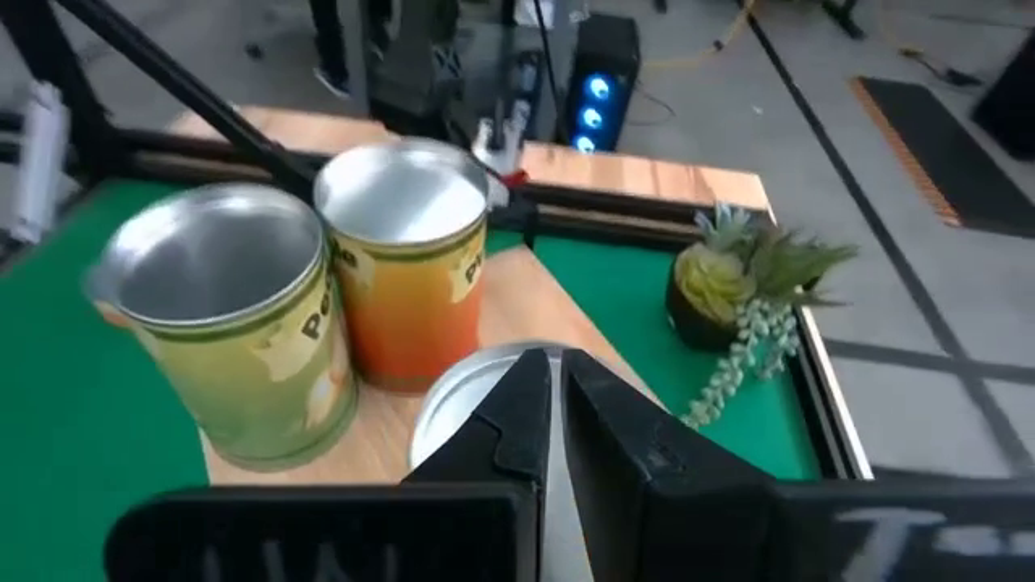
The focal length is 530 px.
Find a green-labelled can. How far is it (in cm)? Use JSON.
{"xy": [211, 277], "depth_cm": 16.7}
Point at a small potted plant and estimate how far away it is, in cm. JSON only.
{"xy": [746, 275], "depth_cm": 44.2}
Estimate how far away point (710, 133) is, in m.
2.554
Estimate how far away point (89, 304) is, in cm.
46.4
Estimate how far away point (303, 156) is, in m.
0.611
